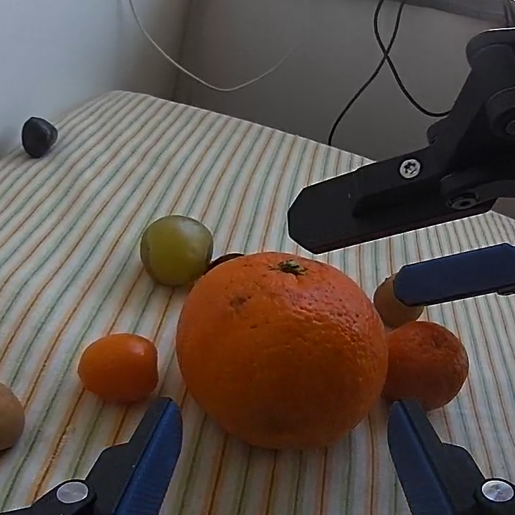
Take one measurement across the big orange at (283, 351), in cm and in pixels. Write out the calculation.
Physical size: about 6.8 cm
Opposite edges: (176, 334), (387, 369)
Size in the image = sqrt((387 - 176)^2 + (369 - 334)^2) = 214 px
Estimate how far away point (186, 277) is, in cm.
19.4
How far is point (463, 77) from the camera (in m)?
0.444
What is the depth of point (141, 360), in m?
0.145
